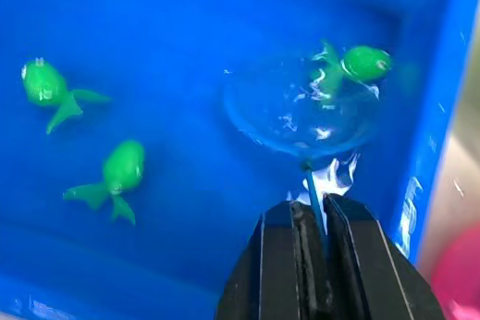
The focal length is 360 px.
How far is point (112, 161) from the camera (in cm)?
15.5
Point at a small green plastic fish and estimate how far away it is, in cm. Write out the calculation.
Position in the image: (45, 85)
Endpoints: (48, 63), (78, 115)
Size in pixels = sqrt((78 - 48)**2 + (115 - 63)**2) = 60 px
Physical size ~ 2.8 cm
Distance = focal length * physical size / size in pixels = 360 * 2.8 / 60 = 16.8 cm
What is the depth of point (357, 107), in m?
0.175
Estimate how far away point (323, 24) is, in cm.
18.6
